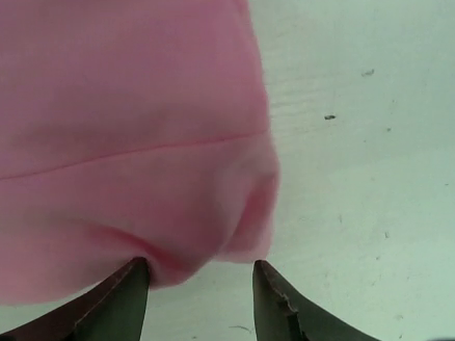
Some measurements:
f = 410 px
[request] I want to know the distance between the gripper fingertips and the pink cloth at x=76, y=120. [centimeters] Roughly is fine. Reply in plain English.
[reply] 7 centimeters, roughly.
